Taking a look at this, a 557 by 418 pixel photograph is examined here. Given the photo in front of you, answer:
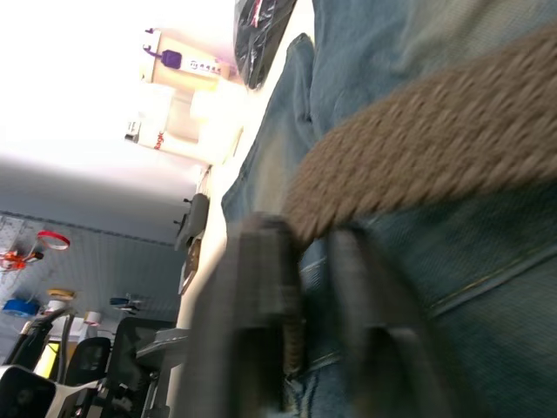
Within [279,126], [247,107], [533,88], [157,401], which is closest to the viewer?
[533,88]

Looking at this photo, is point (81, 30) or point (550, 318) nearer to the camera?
point (550, 318)

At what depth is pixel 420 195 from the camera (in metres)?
0.069

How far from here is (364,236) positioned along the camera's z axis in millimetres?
71

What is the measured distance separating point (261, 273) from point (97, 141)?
2.986ft

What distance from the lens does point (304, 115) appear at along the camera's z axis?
1.001 feet

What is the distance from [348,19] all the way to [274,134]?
176 mm

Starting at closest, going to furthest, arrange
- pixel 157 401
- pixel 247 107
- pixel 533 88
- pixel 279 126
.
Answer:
pixel 533 88 → pixel 157 401 → pixel 279 126 → pixel 247 107

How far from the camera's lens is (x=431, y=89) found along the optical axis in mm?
72

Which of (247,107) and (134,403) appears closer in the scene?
(134,403)

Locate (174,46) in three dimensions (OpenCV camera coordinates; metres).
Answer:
(-0.190, -0.297, 0.629)

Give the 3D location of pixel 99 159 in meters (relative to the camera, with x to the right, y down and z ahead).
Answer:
(-0.463, -0.122, 0.887)

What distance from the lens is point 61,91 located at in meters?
0.748

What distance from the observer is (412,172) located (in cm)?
7.1

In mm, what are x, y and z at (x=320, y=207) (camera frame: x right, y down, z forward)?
(10, 0, 78)

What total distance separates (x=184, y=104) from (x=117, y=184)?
1.197 feet

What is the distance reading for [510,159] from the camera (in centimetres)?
6.3

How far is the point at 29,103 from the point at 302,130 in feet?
2.542

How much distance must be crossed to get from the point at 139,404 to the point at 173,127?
25.59 inches

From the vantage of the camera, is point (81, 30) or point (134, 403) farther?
point (81, 30)

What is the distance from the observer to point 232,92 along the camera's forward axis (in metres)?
0.638

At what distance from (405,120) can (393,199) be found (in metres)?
0.018

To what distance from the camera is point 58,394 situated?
8.04 inches
